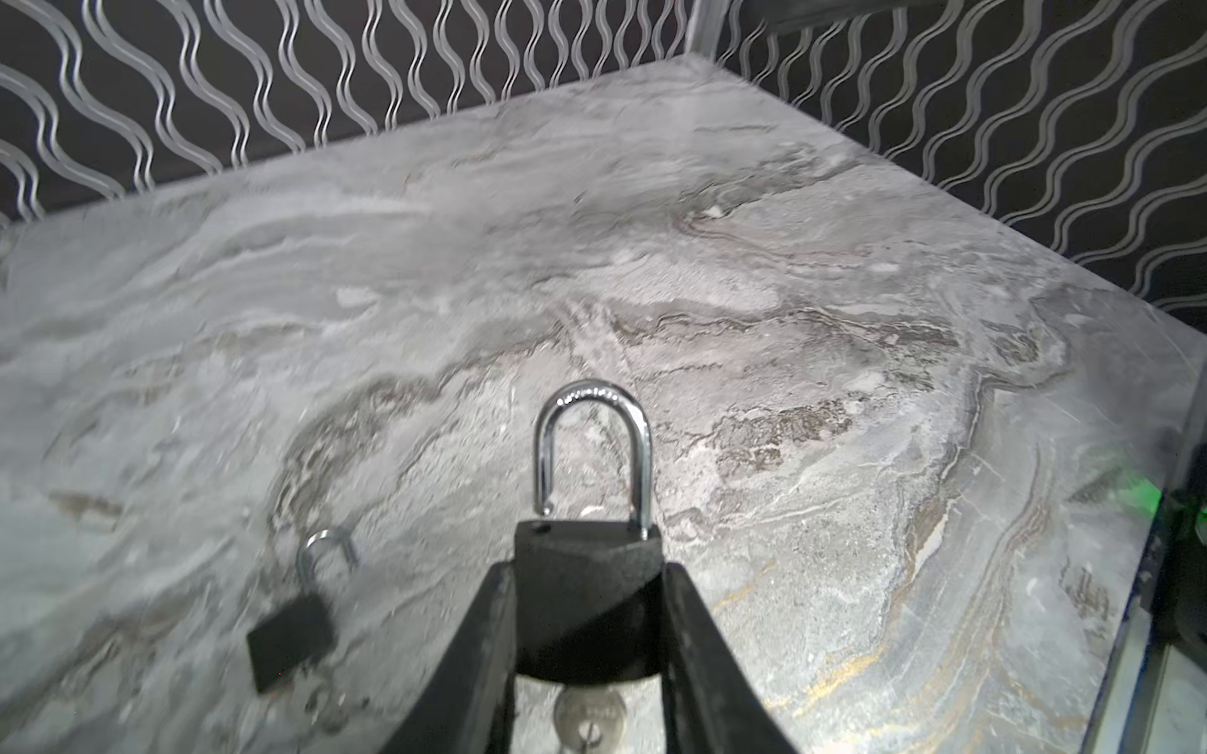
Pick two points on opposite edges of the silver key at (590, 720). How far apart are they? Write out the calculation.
Physical span ≈ 1.5 cm
Edge pixels: (552, 720), (625, 720)
Span in the image = 625 - 552 = 73 px
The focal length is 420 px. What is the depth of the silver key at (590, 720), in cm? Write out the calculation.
Depth = focal length · physical span / span in the image = 420 · 1.5 / 73 = 8.6 cm
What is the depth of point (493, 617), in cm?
7.6
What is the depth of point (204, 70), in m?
0.40
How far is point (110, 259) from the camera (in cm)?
33.9
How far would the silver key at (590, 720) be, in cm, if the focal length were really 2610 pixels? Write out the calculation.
Depth = focal length · physical span / span in the image = 2610 · 1.5 / 73 = 53.6 cm
